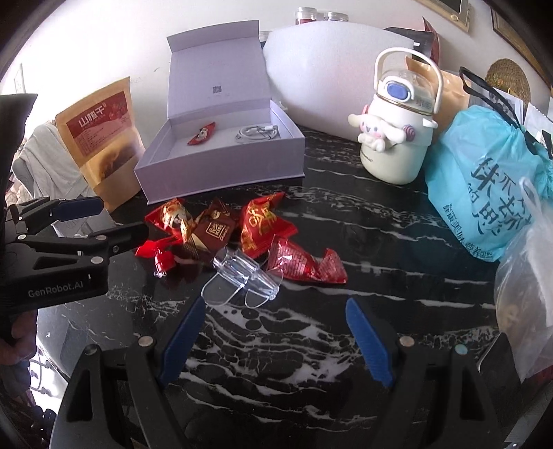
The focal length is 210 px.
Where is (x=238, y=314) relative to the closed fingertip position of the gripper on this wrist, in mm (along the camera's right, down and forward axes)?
(-30, 25, 34)

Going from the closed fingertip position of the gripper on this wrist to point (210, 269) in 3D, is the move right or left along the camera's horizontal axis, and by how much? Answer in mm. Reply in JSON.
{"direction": "left", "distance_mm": 61}

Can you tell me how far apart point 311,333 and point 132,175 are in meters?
0.314

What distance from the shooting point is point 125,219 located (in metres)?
0.241

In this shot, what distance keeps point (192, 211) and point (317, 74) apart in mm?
335

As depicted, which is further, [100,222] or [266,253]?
[100,222]

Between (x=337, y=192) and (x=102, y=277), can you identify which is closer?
(x=102, y=277)

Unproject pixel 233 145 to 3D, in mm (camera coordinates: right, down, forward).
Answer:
(-48, -109, 229)

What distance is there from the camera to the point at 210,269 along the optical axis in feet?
0.629

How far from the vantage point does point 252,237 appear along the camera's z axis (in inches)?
7.55

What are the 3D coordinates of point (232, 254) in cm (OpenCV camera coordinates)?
(-3.5, 1.2, 16.9)

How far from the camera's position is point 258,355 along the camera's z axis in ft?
0.466

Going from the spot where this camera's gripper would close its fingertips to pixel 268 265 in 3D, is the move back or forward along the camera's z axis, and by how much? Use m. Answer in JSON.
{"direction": "forward", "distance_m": 0.053}

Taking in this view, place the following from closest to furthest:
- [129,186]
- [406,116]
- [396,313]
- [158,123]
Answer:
[396,313] < [406,116] < [129,186] < [158,123]

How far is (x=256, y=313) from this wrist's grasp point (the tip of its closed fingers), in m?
0.045

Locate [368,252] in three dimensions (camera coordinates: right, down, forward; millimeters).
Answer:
(94, 13, 199)

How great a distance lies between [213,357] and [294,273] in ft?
0.315

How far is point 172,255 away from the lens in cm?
18.4

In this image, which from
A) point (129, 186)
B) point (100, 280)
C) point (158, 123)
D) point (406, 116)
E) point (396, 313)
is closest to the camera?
point (100, 280)

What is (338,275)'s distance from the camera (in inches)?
6.79

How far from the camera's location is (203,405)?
0.375 feet

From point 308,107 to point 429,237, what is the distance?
0.324 metres

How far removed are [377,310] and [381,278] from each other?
0.107 feet

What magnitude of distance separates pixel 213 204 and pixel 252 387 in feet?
0.570

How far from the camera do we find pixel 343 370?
0.429 ft

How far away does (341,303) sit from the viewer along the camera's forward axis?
0.167 meters

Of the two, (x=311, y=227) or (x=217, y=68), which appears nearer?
(x=311, y=227)
